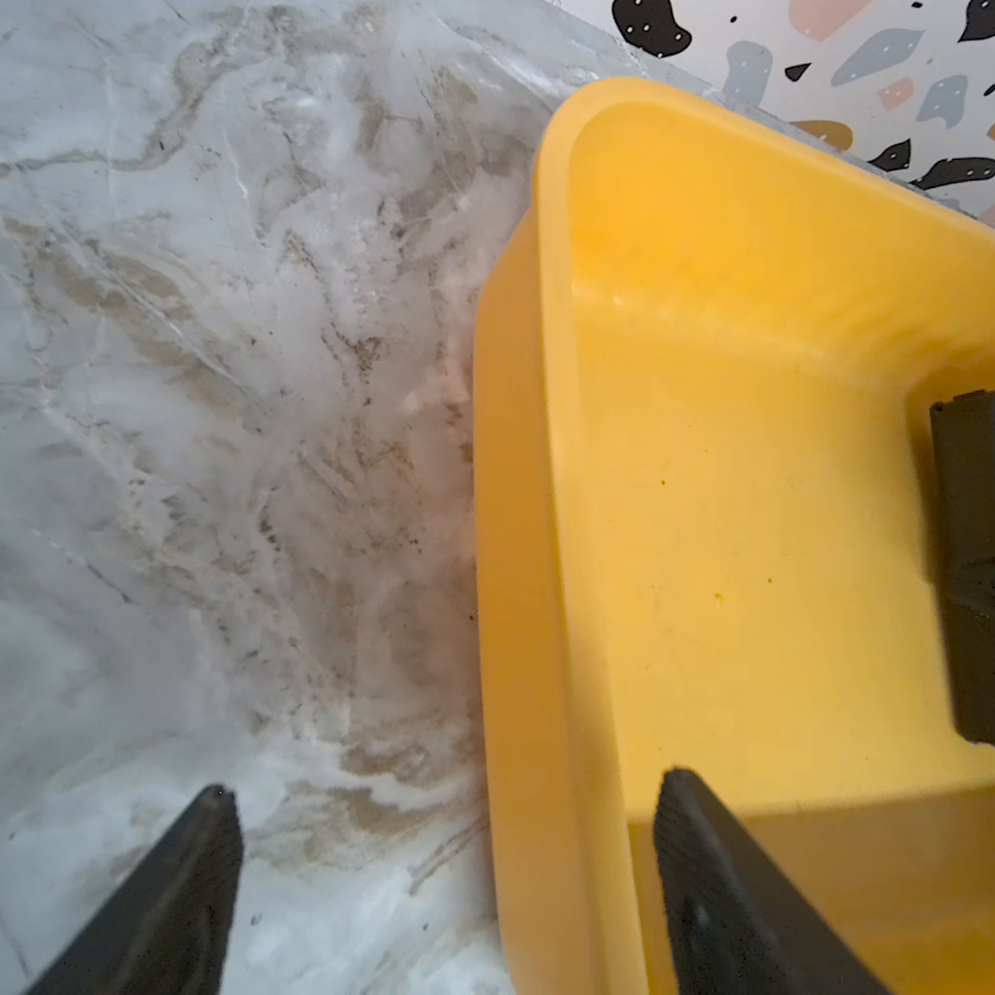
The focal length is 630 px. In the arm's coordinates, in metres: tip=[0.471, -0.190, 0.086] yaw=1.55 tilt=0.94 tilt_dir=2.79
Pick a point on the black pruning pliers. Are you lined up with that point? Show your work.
Black pruning pliers: at (977, 472)
Spot straight below the gripper: (319, 783)
Error right in the image ≈ 0.252 m
Error up in the image ≈ 0.102 m
Image right, in the arm's axes = (cos(yaw), sin(yaw)) = (cos(1.55), sin(1.55)) = (0.021, 1.000)
Image up, in the arm's axes = (-sin(yaw), cos(yaw)) = (-1.000, 0.021)
Move = error right × image right + error up × image up = 0.252 × (0.021, 1.000) + 0.102 × (-1.000, 0.021) = (-0.097, 0.254) m
New position = tip + move = (0.471, -0.190) + (-0.097, 0.254) = (0.374, 0.064) m
Distance to move = √((-0.097)² + 0.254²) = 0.272 m
Lined up (within 0.02 m)? 0.272 ≥ 0.02, so no
